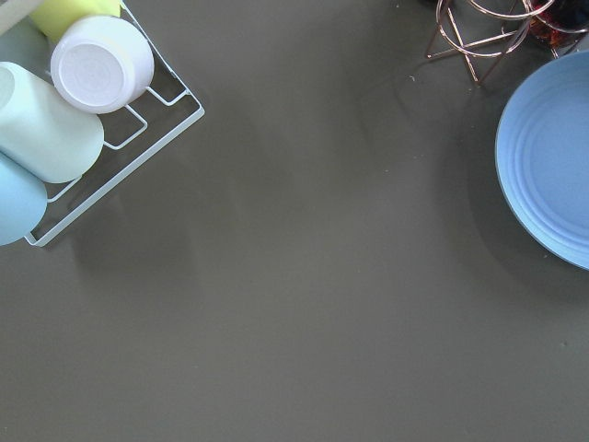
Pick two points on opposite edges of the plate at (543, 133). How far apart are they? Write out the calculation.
Real size ≈ 17.7 cm
Edge pixels: (542, 66), (542, 244)
Size in the image = 244 - 66 = 178 px
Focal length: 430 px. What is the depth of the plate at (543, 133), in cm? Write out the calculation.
Depth = focal length * real size / size in the image = 430 * 17.7 / 178 = 42.8 cm
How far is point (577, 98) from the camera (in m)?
0.44
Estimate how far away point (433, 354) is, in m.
0.41
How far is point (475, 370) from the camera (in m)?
0.41
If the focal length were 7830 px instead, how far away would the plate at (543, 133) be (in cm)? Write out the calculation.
Depth = focal length * real size / size in the image = 7830 * 17.7 / 178 = 778.6 cm
